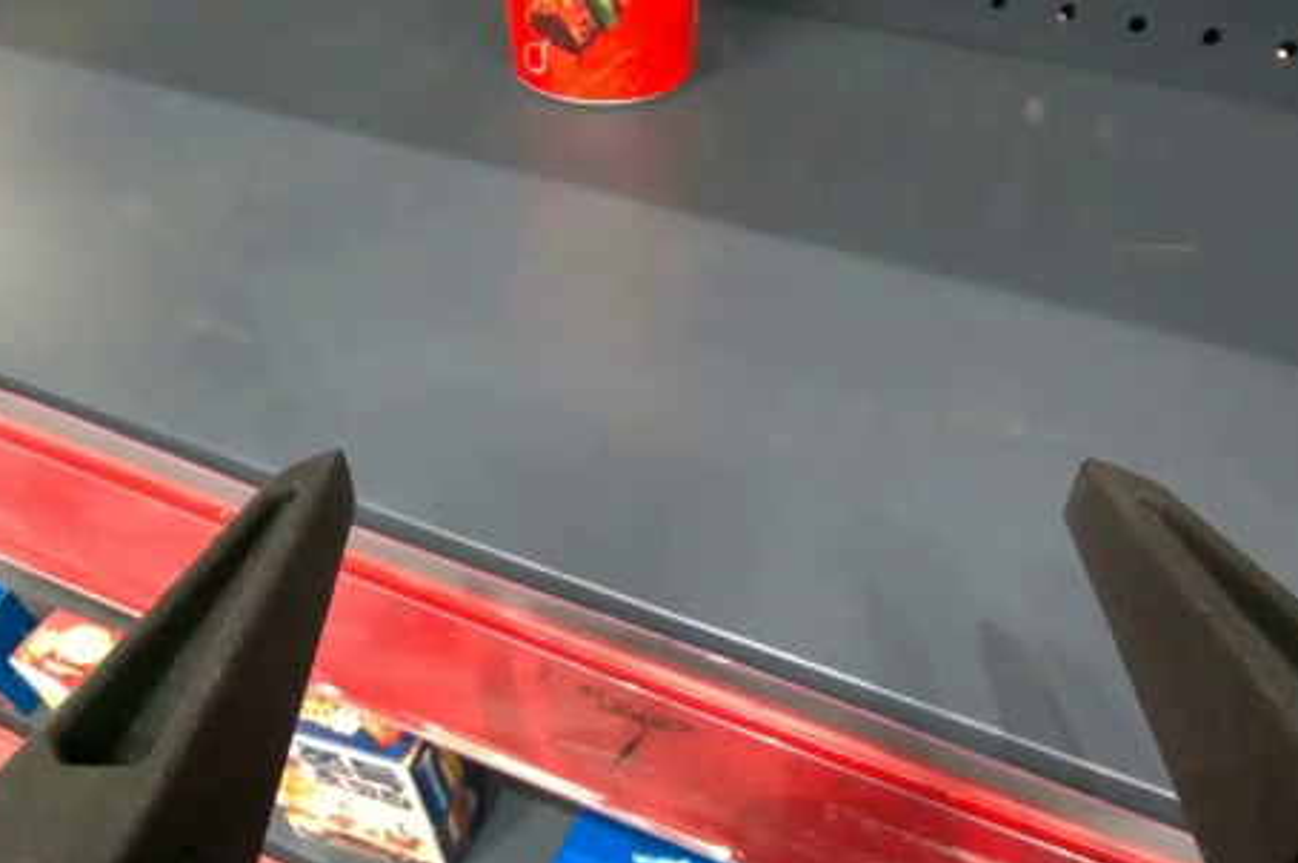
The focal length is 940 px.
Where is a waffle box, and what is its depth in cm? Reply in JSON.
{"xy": [378, 795], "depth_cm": 44.1}
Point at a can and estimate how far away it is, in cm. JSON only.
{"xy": [601, 47], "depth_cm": 28.3}
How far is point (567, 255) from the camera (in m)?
0.241
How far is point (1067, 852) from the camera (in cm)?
15.2
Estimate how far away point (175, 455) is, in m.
0.197
